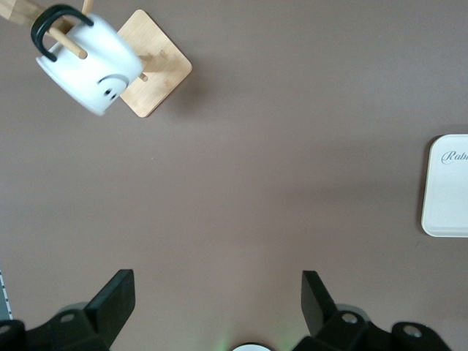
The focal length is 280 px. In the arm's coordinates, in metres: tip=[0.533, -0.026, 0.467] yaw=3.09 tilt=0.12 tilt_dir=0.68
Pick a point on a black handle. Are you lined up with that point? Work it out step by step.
Black handle: at (55, 11)
Spot straight below the gripper: (251, 170)
Gap right in the image ≈ -0.190 m
Gap up in the image ≈ 0.214 m
Image right, in the arm's axes = (cos(yaw), sin(yaw)) = (cos(3.09), sin(3.09)) = (-0.999, 0.052)
Image up, in the arm's axes = (-sin(yaw), cos(yaw)) = (-0.052, -0.999)
Move = gap right · image right + gap up · image up = -0.190 · (-0.999, 0.052) + 0.214 · (-0.052, -0.999) = (0.179, -0.224) m
Target = tip + move = (0.533, -0.026) + (0.179, -0.224) = (0.712, -0.250) m
Distance to move = √(0.179² + (-0.224)²) = 0.287 m
Lined up (within 0.02 m)? 0.287 ≥ 0.02, so no
